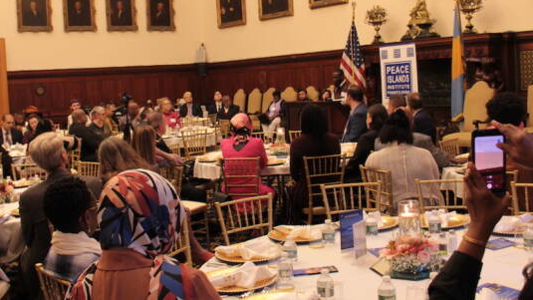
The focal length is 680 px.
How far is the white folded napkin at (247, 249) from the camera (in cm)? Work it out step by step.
Opposite edges: (218, 258), (280, 245)
True span ≈ 35.8 cm
Apparent span = sqrt((280 - 218)^2 + (258 - 245)^2) = 63 px
Depth = focal length * true span / apparent span = 680 * 35.8 / 63 = 386.4 cm
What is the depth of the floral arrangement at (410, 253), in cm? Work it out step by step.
Opposite edges: (382, 255), (437, 255)
True span ≈ 26.1 cm
Apparent span = 437 - 382 = 55 px
Depth = focal length * true span / apparent span = 680 * 26.1 / 55 = 322.7 cm
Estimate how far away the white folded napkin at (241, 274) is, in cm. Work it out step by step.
Opposite edges: (212, 284), (272, 270)
True span ≈ 29.8 cm
Apparent span = sqrt((272 - 212)^2 + (284 - 270)^2) = 62 px
Depth = focal length * true span / apparent span = 680 * 29.8 / 62 = 326.8 cm
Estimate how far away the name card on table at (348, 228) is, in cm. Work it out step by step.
Opposite edges: (351, 211), (351, 249)
True span ≈ 19.7 cm
Apparent span = 249 - 211 = 38 px
Depth = focal length * true span / apparent span = 680 * 19.7 / 38 = 352.5 cm
